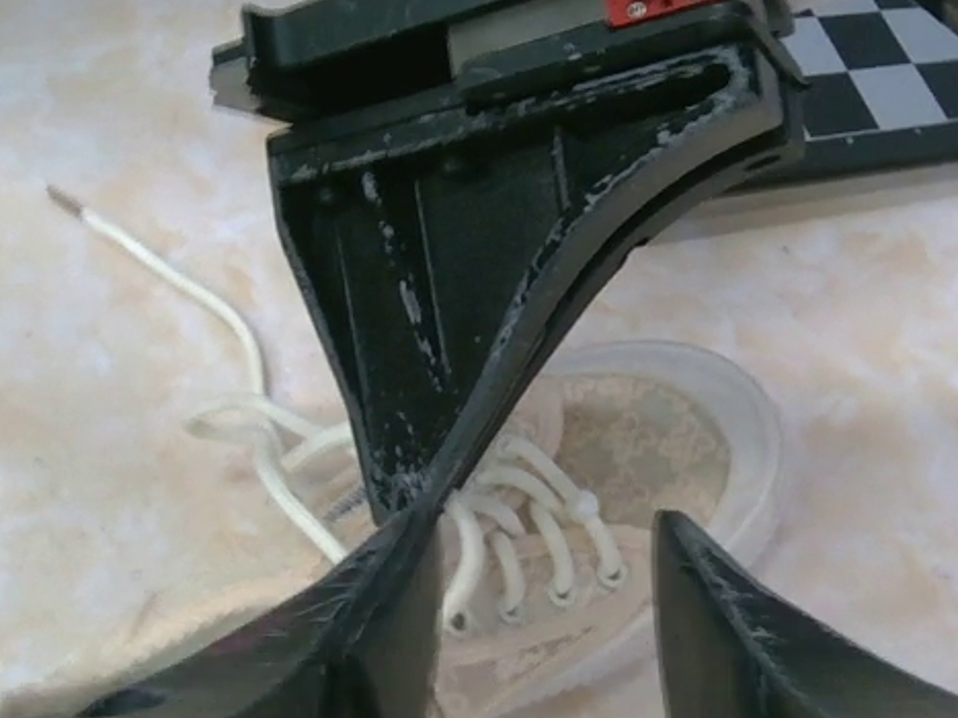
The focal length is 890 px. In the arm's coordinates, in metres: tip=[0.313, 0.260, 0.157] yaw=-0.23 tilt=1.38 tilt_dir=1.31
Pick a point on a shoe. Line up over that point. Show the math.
Shoe: pixel (639, 433)
Spot straight below the gripper: (489, 657)
Gap right in the picture ≈ 0.044 m
Gap up in the picture ≈ 0.074 m
Picture right, in the arm's axes = (cos(yaw), sin(yaw)) = (cos(-0.23), sin(-0.23)) = (0.974, -0.228)
Picture up, in the arm's axes = (-sin(yaw), cos(yaw)) = (0.228, 0.974)
Move = gap right · picture right + gap up · picture up = 0.044 · (0.974, -0.228) + 0.074 · (0.228, 0.974) = (0.060, 0.062) m
Goal = tip + move = (0.313, 0.260) + (0.060, 0.062) = (0.373, 0.322) m
Length of the move = √(0.060² + 0.062²) = 0.086 m
Lined up to begin with (within 0.02 m)? 0.086 ≥ 0.02, so no
